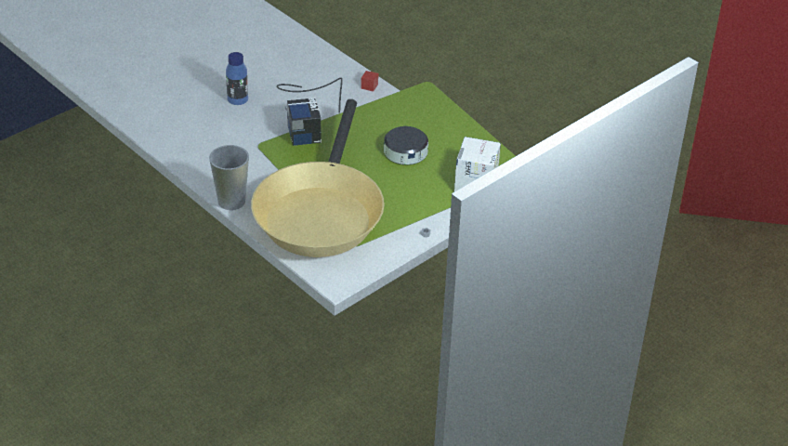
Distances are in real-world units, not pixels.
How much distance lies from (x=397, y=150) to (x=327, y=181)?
0.15m

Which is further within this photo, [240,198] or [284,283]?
[284,283]

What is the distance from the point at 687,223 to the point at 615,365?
124.5 centimetres

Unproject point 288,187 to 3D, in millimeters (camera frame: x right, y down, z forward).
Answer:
(-196, -66, 2719)

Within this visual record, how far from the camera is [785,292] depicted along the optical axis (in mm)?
3702

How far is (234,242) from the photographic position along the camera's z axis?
3788 millimetres

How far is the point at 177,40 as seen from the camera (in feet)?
10.18

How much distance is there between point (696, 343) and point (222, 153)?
1435 mm

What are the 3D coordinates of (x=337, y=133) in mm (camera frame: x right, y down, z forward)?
(-107, -170, 2778)

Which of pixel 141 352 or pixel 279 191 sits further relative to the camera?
pixel 141 352

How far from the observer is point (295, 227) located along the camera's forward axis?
265.0 cm

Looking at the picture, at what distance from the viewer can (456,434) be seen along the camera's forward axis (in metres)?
2.43

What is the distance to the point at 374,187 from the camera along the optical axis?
8.808ft

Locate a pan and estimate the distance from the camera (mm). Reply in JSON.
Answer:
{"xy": [319, 203], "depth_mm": 2703}

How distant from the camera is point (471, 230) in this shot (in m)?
2.13

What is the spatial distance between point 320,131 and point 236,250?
39.54 inches

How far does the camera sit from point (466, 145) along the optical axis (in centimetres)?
271.8

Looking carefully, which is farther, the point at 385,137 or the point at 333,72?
the point at 333,72
